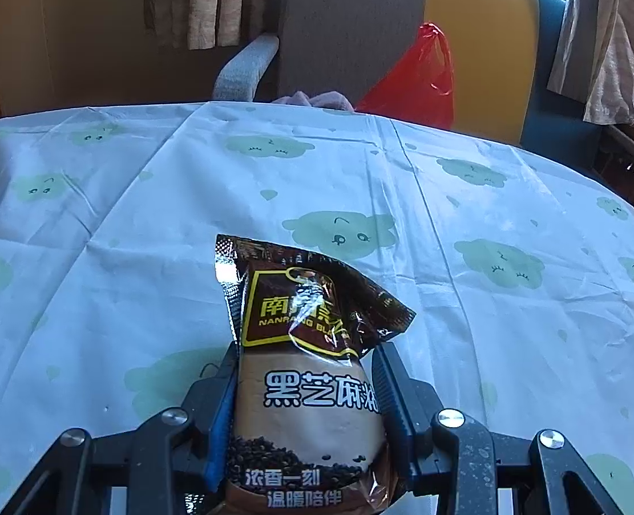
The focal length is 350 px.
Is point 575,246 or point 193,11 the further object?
point 193,11

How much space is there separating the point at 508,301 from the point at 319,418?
0.143 meters

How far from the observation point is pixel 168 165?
9.53 inches

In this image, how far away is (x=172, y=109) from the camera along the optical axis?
327mm

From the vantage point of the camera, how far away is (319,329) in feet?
0.347

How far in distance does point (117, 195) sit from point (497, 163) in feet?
1.125

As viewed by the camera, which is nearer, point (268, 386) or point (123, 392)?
point (268, 386)

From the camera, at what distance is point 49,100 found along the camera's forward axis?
43.75 inches

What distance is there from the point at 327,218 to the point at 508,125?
981 mm

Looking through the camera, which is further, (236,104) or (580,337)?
(236,104)

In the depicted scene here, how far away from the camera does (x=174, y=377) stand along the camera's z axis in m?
0.126

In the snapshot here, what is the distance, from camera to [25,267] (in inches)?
6.05

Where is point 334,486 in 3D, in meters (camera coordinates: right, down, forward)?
(0.004, 0.055, 0.071)

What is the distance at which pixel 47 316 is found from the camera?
13.4 cm

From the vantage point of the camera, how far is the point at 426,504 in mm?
97

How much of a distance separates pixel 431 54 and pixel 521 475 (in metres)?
0.608

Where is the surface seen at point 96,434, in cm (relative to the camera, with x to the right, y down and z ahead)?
(-8.3, 6.7, 10.1)
